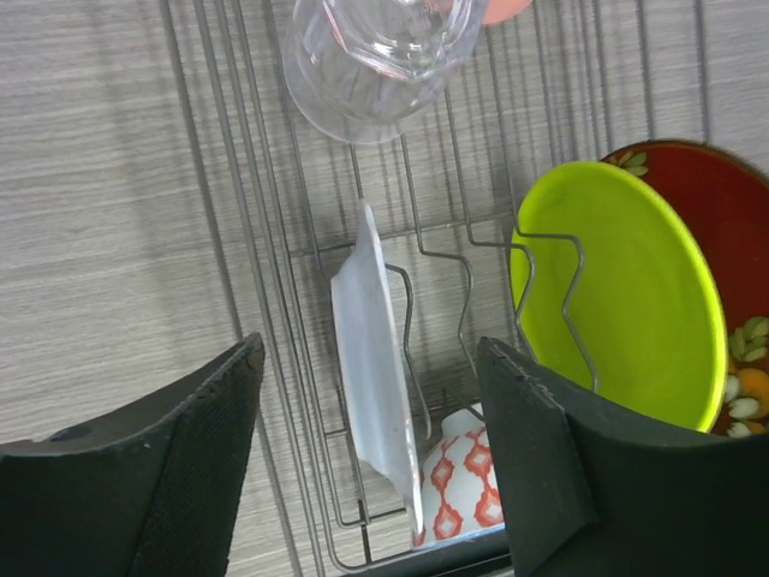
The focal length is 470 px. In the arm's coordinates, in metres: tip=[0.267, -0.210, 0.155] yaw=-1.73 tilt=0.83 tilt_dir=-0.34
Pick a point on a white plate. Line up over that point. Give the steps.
White plate: pixel (364, 321)
Spot straight below the gripper: (363, 336)
Gap right in the picture ~ 0.001 m
Gap up in the picture ~ 0.004 m
Picture right, in the arm's axes = (cos(yaw), sin(yaw)) = (cos(-1.73), sin(-1.73)) = (-0.159, -0.987)
Picture up, in the arm's axes = (-sin(yaw), cos(yaw)) = (0.987, -0.159)
Move = gap right * picture right + gap up * picture up = 0.001 * (-0.159, -0.987) + 0.004 * (0.987, -0.159) = (0.004, -0.002) m
Target = tip + move = (0.267, -0.210) + (0.004, -0.002) = (0.271, -0.212) m
Distance to move = sqrt(0.004**2 + (-0.002)**2) = 0.004 m
Lined up already (within 0.02 m)? 0.004 < 0.02, so yes
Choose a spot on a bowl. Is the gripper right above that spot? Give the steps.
Bowl: pixel (644, 305)
Spot straight below the gripper: (363, 336)
Gap right in the picture ~ 0.124 m
Gap up in the picture ~ 0.009 m
Picture right, in the arm's axes = (cos(yaw), sin(yaw)) = (cos(-1.73), sin(-1.73)) = (-0.159, -0.987)
Picture up, in the arm's axes = (-sin(yaw), cos(yaw)) = (0.987, -0.159)
Move = gap right * picture right + gap up * picture up = 0.124 * (-0.159, -0.987) + 0.009 * (0.987, -0.159) = (-0.011, -0.124) m
Target = tip + move = (0.267, -0.210) + (-0.011, -0.124) = (0.256, -0.334) m
Distance to move = sqrt((-0.011)**2 + (-0.124)**2) = 0.124 m
Lined up (within 0.02 m)? 0.124 >= 0.02, so no
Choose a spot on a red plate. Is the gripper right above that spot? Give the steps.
Red plate: pixel (719, 195)
Spot straight below the gripper: (363, 336)
Gap right in the picture ~ 0.151 m
Gap up in the picture ~ 0.056 m
Picture right, in the arm's axes = (cos(yaw), sin(yaw)) = (cos(-1.73), sin(-1.73)) = (-0.159, -0.987)
Picture up, in the arm's axes = (-sin(yaw), cos(yaw)) = (0.987, -0.159)
Move = gap right * picture right + gap up * picture up = 0.151 * (-0.159, -0.987) + 0.056 * (0.987, -0.159) = (0.031, -0.158) m
Target = tip + move = (0.267, -0.210) + (0.031, -0.158) = (0.298, -0.368) m
Distance to move = sqrt(0.031**2 + (-0.158)**2) = 0.161 m
Lined up (within 0.02 m)? 0.161 >= 0.02, so no
